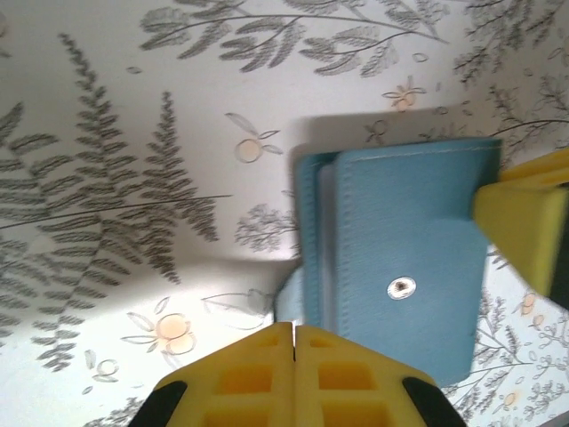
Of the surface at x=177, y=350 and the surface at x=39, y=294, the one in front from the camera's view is the surface at x=39, y=294.
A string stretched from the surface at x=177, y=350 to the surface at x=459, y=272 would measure 0.11 meters.
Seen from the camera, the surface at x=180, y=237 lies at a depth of 0.11 meters.
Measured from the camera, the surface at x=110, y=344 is 0.11 meters away.
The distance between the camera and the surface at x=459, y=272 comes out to 0.14 meters.
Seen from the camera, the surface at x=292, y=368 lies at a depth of 0.07 meters.
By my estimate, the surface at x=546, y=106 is 0.16 meters from the camera.
